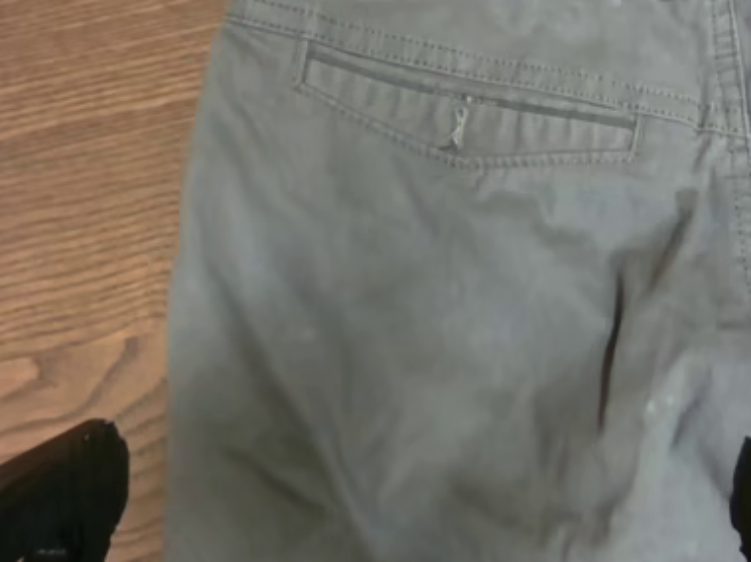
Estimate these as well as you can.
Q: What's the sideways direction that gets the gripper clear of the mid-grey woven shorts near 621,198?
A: Left
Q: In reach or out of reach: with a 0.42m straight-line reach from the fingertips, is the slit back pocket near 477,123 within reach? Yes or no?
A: Yes
